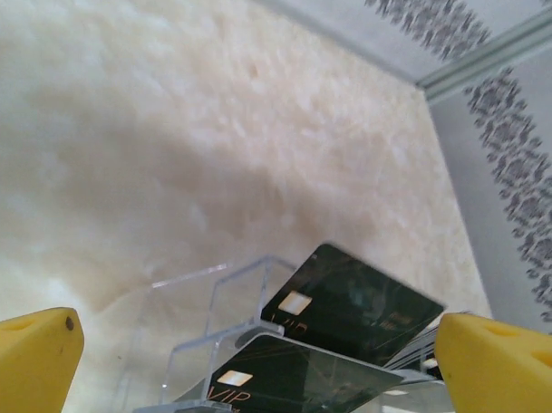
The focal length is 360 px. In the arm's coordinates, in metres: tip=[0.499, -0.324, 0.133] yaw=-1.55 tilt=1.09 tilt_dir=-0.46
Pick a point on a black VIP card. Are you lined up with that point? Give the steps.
Black VIP card: pixel (278, 374)
Spot straight below the gripper: (105, 345)
Offset right in the picture ≈ 0.038 m
Offset up in the picture ≈ -0.012 m
Picture right, in the arm's axes = (cos(yaw), sin(yaw)) = (cos(-1.55), sin(-1.55)) = (0.021, -1.000)
Picture up, in the arm's axes = (-sin(yaw), cos(yaw)) = (1.000, 0.021)
Move = offset right × picture right + offset up × picture up = 0.038 × (0.021, -1.000) + (-0.012) × (1.000, 0.021) = (-0.011, -0.038) m
Goal = tip + move = (0.499, -0.324) + (-0.011, -0.038) = (0.488, -0.362) m
Distance to move = √((-0.011)² + (-0.038)²) = 0.040 m
Lined up (within 0.02 m)? 0.040 ≥ 0.02, so no
